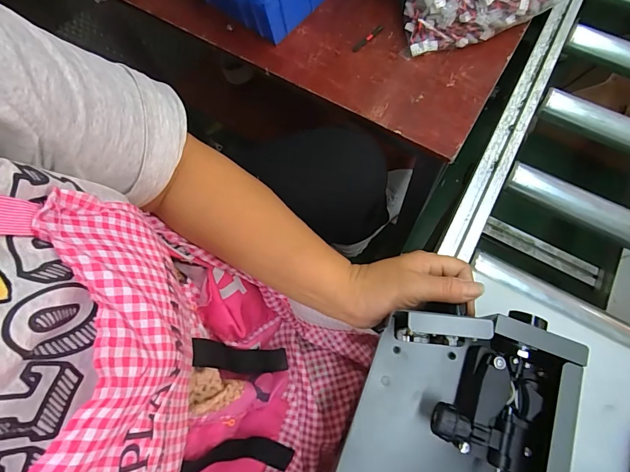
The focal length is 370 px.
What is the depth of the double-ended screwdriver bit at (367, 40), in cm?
52.5
